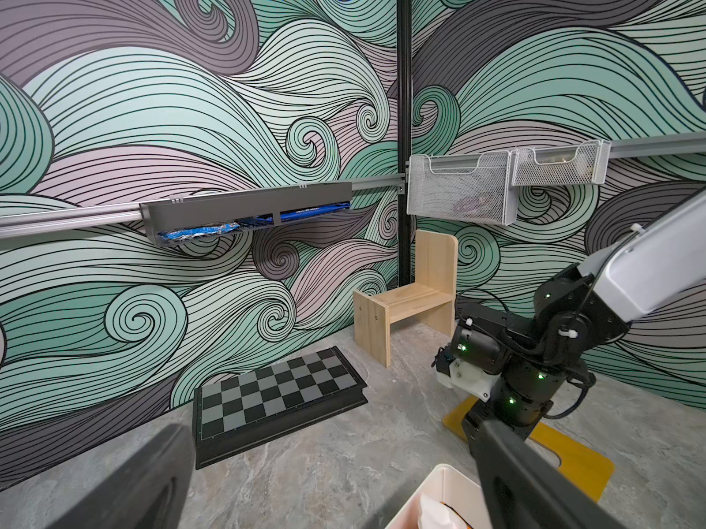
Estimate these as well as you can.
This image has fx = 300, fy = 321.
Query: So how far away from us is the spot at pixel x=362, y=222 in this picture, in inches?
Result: approximately 35 in
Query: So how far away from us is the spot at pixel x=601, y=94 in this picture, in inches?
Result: approximately 24 in
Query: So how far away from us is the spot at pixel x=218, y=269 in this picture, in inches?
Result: approximately 25 in
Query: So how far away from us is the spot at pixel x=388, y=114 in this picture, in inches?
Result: approximately 35 in
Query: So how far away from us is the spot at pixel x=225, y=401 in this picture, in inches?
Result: approximately 21 in
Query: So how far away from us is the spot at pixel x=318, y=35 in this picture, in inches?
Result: approximately 27 in
